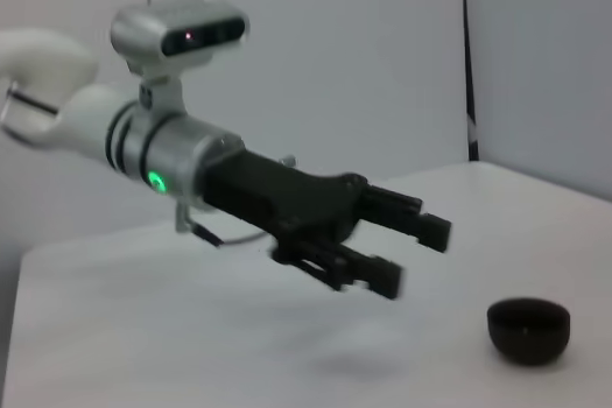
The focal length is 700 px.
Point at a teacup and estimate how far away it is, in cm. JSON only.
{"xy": [528, 330], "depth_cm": 45.8}
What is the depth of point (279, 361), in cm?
50.0
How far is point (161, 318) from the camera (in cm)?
58.9
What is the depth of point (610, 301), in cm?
54.1
